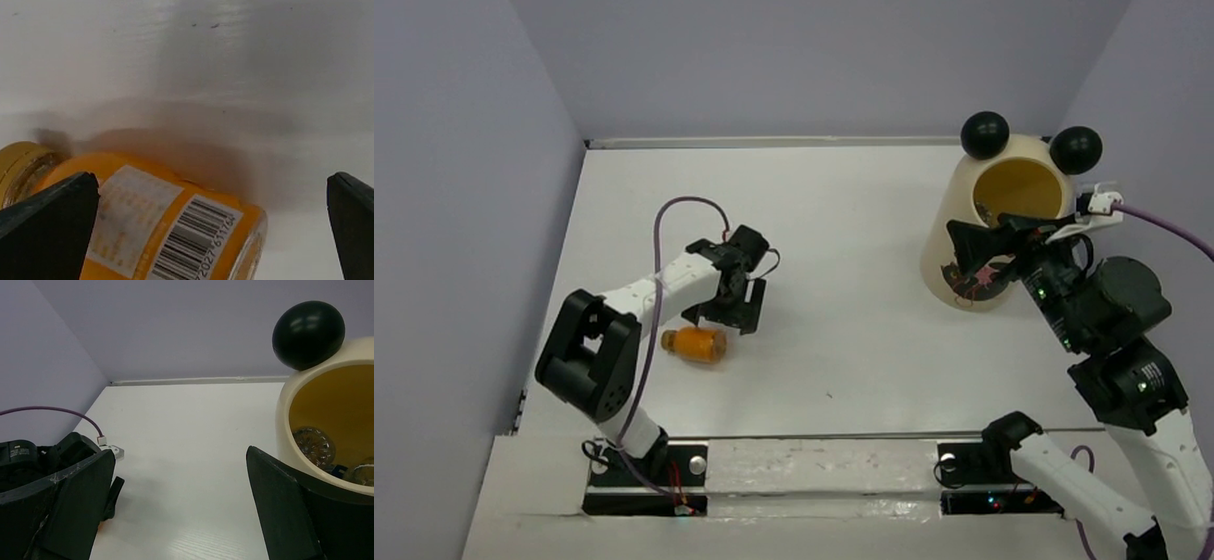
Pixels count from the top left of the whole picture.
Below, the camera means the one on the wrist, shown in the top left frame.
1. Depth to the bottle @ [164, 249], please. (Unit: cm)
13.7 cm.
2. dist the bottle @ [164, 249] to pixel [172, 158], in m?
0.061 m.
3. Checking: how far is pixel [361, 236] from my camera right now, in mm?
106 mm.
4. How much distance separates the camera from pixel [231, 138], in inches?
6.9 in.
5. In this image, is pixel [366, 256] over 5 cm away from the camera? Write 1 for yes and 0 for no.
1
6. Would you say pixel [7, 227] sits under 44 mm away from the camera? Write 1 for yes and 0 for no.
0
